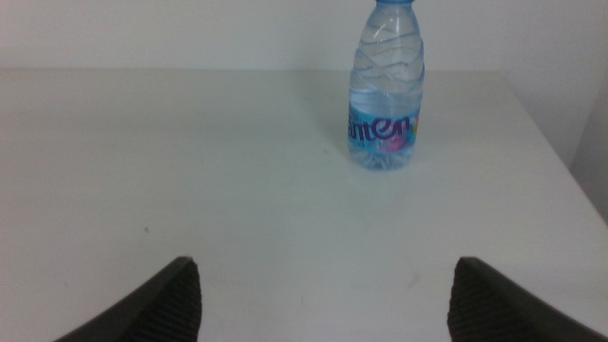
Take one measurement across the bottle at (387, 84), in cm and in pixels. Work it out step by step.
Physical size ≈ 6.2 cm
Edge pixels: (349, 83), (422, 86)
Apparent size = √((422 - 349)² + (86 - 83)²) = 73 px
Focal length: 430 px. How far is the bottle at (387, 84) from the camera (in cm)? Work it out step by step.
Distance = focal length · physical size / apparent size = 430 · 6.2 / 73 = 36.5 cm
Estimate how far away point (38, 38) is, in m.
0.630
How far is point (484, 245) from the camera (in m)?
0.326
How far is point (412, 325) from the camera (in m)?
0.272
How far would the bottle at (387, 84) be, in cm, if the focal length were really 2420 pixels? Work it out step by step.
Distance = focal length · physical size / apparent size = 2420 · 6.2 / 73 = 205.5 cm
